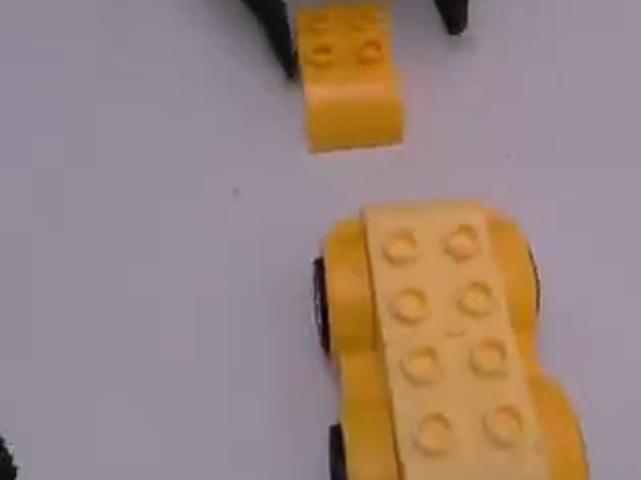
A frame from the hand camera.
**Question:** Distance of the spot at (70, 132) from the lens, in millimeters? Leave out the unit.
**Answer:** 278

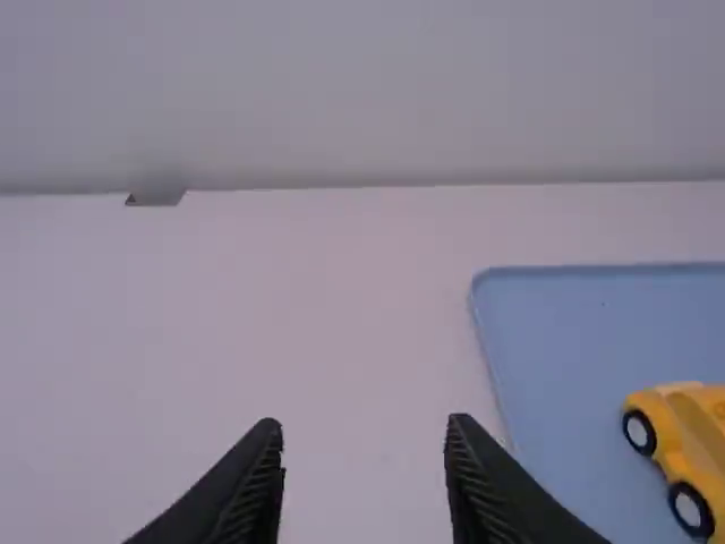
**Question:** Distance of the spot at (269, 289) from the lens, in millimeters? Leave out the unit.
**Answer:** 420

